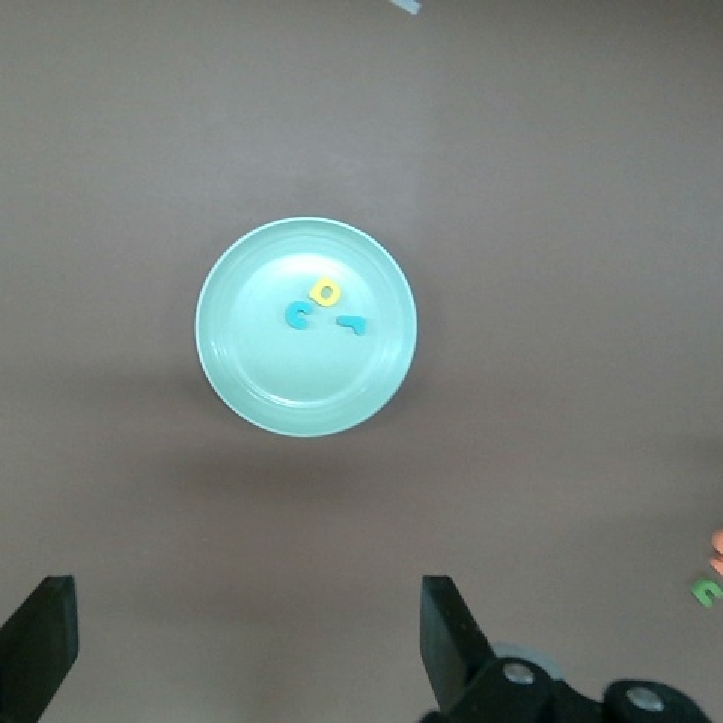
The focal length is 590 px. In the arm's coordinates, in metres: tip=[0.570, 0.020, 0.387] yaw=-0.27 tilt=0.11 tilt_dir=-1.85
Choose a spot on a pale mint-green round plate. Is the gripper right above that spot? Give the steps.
Pale mint-green round plate: at (305, 365)
Where the gripper would land: (276, 351)
Offset right in the picture ≈ 0.025 m
Offset up in the picture ≈ -0.013 m
Picture right, in the arm's axes = (cos(yaw), sin(yaw)) = (cos(-0.27), sin(-0.27)) = (0.964, -0.267)
Picture up, in the arm's axes = (-sin(yaw), cos(yaw)) = (0.267, 0.964)
Move = offset right · picture right + offset up · picture up = 0.025 · (0.964, -0.267) + (-0.013) · (0.267, 0.964) = (0.021, -0.019) m
New position = tip + move = (0.570, 0.020) + (0.021, -0.019) = (0.591, 0.001) m
Length of the move = √(0.021² + (-0.019)²) = 0.028 m
Lined up (within 0.02 m)? 0.028 ≥ 0.02, so no
